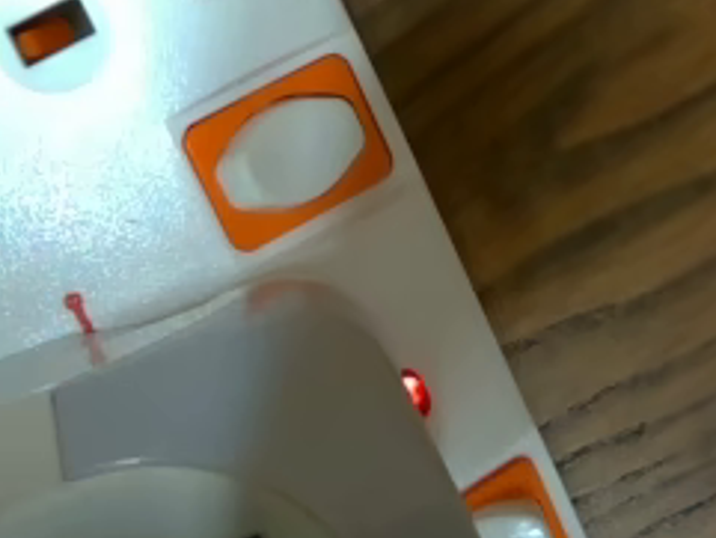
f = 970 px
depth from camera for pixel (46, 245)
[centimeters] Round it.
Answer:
Its depth is about 11 centimeters.
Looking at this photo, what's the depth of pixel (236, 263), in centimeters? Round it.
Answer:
The camera is 12 centimeters from pixel (236, 263).
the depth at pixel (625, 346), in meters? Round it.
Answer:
About 0.14 meters.
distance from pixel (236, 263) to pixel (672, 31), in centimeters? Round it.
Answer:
Just about 6 centimeters.
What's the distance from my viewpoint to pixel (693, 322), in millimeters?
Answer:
Roughly 138 millimeters.
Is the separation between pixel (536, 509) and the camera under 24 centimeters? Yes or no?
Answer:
yes
